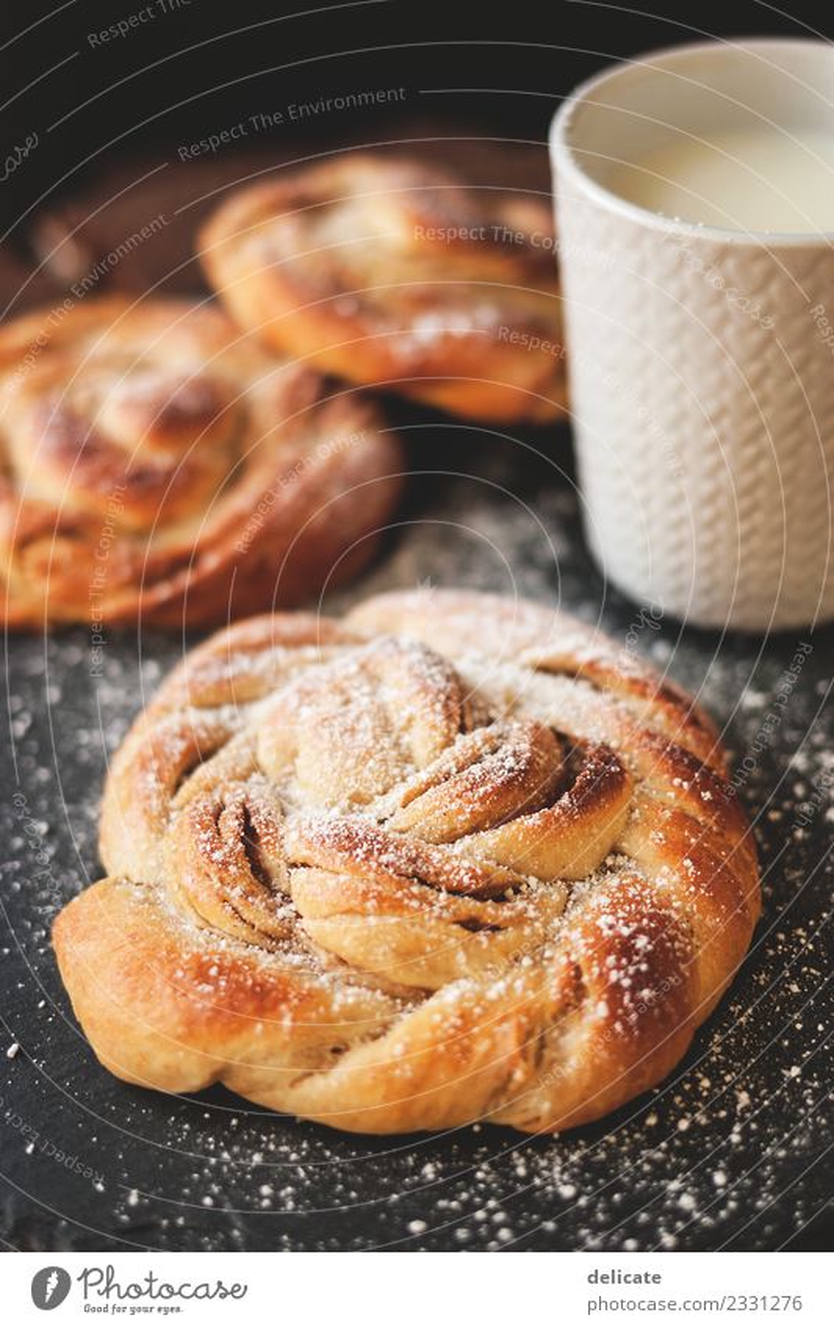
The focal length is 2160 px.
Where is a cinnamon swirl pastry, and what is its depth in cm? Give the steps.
Pixel: (412, 874)
Endpoints: (68, 905), (750, 849)
Size in pixels = √((750 − 68)² + (905 − 849)²) = 684 px
Physical size ≈ 12.2 cm
Depth = focal length × physical size / size in pixels = 2160 × 12.2 / 684 = 38.5 cm
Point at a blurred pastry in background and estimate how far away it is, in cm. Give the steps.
Pixel: (399, 282)
Endpoints: (212, 219), (559, 338)
Size in pixels = √((559 − 212)² + (338 − 219)²) = 367 px
Physical size ≈ 8.6 cm
Depth = focal length × physical size / size in pixels = 2160 × 8.6 / 367 = 50.6 cm
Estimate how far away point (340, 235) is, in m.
0.514
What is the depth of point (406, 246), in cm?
50.5
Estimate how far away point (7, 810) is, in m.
0.442
